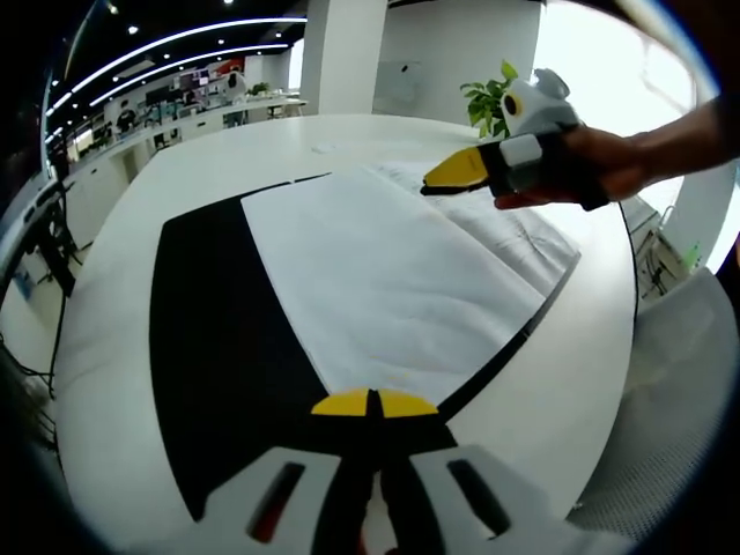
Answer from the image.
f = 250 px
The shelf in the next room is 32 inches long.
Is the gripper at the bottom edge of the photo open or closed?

It is closed.

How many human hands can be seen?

One hand can be seen.

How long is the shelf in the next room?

32 inches

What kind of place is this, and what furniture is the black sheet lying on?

It is an office, and the black sheet is on a white table.

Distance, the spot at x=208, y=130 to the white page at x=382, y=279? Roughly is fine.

2.25 metres

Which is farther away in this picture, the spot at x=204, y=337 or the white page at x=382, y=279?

the white page

